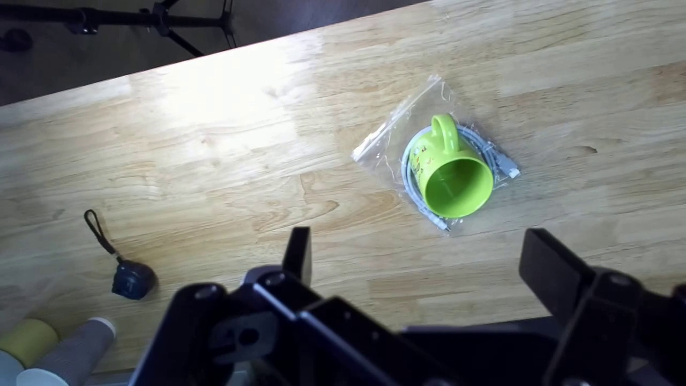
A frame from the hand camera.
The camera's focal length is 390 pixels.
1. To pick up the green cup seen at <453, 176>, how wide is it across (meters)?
0.078 m
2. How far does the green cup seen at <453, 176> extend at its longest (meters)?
0.118 m
